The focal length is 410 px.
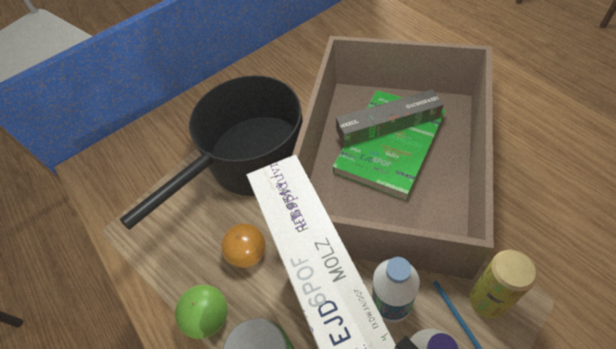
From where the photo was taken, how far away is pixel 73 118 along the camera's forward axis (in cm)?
81.7

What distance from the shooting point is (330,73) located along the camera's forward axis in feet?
2.671

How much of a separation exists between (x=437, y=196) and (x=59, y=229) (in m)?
1.441

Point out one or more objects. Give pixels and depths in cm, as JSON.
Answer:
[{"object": "can", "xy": [503, 283], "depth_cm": 49.4}, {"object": "pot", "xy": [234, 134], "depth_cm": 84.1}, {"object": "box", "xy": [388, 118], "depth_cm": 73.4}, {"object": "book", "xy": [388, 155], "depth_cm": 73.9}]

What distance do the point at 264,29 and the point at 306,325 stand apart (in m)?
0.685

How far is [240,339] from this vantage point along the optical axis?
1.674 ft

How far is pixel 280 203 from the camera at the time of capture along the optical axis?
1.286 ft

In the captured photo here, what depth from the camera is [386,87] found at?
87.0 centimetres

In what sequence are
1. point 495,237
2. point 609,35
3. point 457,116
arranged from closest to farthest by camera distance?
point 495,237 → point 457,116 → point 609,35

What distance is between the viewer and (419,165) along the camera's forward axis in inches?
28.38

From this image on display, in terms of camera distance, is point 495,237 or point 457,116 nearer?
point 495,237

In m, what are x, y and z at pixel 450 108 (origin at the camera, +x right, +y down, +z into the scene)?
(0.286, -0.132, 0.821)

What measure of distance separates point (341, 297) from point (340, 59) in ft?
1.979

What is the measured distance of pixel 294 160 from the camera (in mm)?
419

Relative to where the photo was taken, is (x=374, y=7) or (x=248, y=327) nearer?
(x=248, y=327)

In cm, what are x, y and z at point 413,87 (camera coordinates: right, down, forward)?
(22.1, -18.1, 85.2)

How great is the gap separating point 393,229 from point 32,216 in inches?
62.15

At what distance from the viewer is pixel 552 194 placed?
69.6 cm
